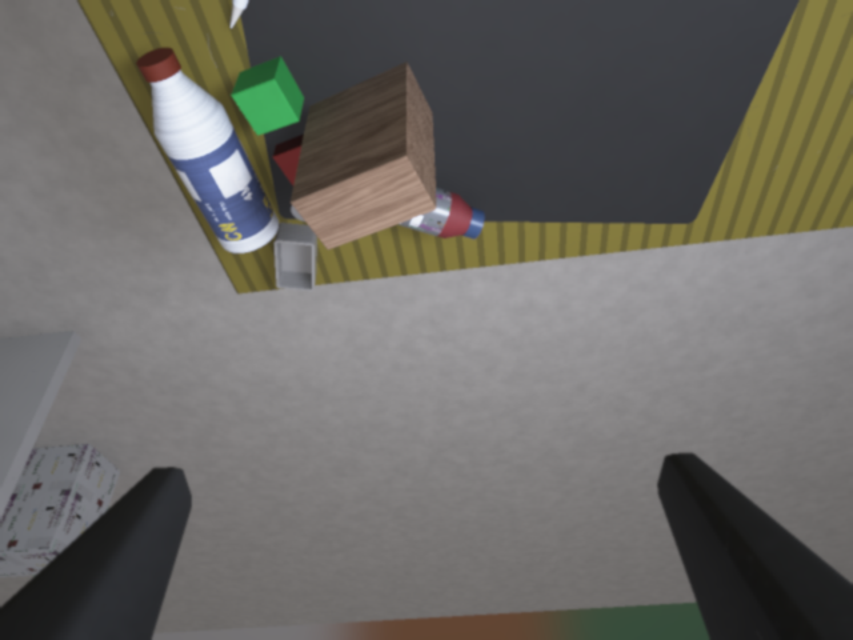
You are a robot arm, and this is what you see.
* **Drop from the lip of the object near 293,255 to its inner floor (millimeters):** 25 millimeters
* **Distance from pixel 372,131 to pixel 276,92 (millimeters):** 91 millimeters
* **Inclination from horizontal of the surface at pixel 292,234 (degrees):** 90 degrees
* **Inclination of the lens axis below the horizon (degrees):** 41 degrees
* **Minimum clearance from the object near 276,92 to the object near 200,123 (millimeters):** 20 millimeters
